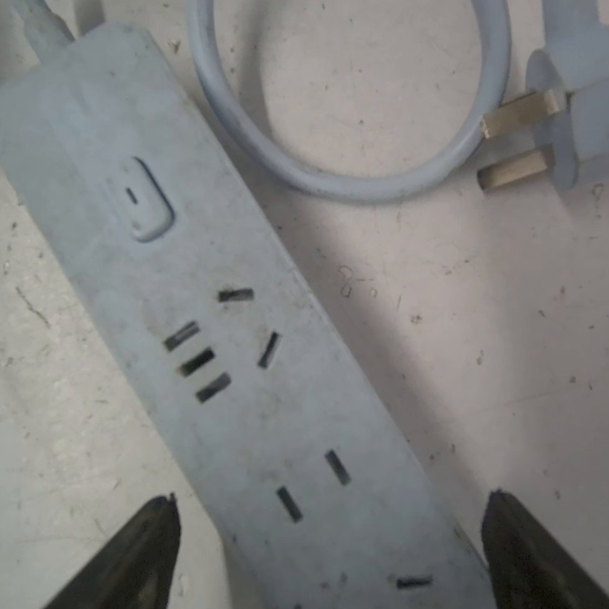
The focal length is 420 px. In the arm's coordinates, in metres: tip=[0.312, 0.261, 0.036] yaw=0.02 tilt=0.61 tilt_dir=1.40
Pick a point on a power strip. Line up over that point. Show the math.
Power strip: at (307, 478)
Where the gripper would land: (329, 519)
Gap right in the image ≈ -0.005 m
Gap up in the image ≈ 0.010 m
Image right, in the arm's axes = (cos(yaw), sin(yaw)) = (cos(0.02), sin(0.02)) = (1.000, 0.020)
Image up, in the arm's axes = (-sin(yaw), cos(yaw)) = (-0.020, 1.000)
Move = gap right · image right + gap up · image up = -0.005 · (1.000, 0.020) + 0.010 · (-0.020, 1.000) = (-0.005, 0.010) m
Goal = tip + move = (0.312, 0.261) + (-0.005, 0.010) = (0.307, 0.271) m
Length of the move = √((-0.005)² + 0.010²) = 0.011 m
Lined up already (within 0.02 m)? 0.011 < 0.02, so yes
